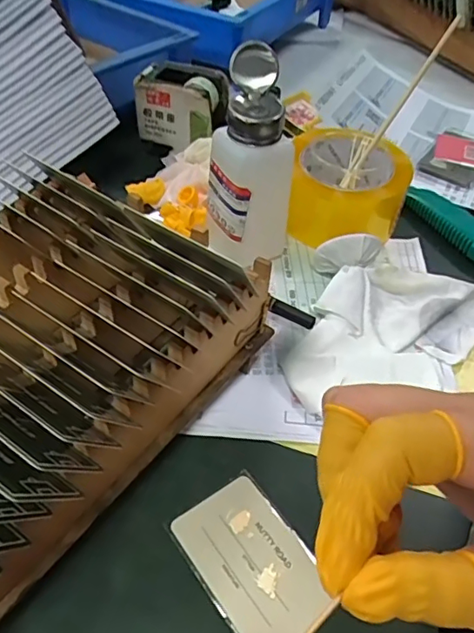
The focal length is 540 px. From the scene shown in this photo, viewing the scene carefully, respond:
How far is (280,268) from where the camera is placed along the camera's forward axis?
446 millimetres

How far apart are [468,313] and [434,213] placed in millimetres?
112

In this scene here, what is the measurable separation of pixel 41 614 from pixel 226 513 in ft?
0.345

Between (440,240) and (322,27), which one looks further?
(322,27)

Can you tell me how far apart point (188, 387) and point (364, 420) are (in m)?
0.175

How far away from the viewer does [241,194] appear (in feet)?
1.273

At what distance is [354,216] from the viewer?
446mm

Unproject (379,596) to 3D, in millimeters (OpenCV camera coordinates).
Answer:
(40, 78, 148)

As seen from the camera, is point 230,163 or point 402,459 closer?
point 402,459

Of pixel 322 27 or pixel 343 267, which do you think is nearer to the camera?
pixel 343 267

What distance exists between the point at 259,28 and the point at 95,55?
21.1 centimetres

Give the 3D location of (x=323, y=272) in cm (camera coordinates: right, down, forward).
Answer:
(7.0, -3.6, 43.9)

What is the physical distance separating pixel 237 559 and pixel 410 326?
214mm

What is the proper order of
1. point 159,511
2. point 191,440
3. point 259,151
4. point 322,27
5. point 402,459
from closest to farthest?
point 402,459 < point 159,511 < point 191,440 < point 259,151 < point 322,27

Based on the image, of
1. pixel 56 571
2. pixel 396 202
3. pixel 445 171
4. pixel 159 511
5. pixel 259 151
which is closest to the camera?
pixel 56 571

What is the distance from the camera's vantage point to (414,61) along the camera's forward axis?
2.459 ft

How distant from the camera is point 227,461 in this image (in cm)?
32.6

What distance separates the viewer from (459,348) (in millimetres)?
396

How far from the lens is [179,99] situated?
494mm

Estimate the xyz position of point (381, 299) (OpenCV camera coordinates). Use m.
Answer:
(0.112, -0.013, 0.418)

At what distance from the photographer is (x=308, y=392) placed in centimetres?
35.2

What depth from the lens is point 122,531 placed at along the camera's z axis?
288mm

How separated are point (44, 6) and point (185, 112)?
139mm
